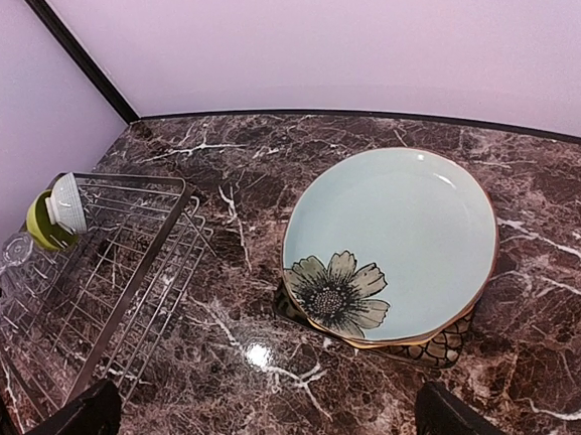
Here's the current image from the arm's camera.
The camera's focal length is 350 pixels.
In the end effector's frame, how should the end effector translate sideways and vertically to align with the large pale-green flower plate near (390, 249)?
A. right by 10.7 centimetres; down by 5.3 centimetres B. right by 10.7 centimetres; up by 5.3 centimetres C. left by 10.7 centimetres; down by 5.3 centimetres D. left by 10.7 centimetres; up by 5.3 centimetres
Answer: A. right by 10.7 centimetres; down by 5.3 centimetres
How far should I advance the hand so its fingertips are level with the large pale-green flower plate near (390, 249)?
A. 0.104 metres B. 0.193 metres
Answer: B. 0.193 metres
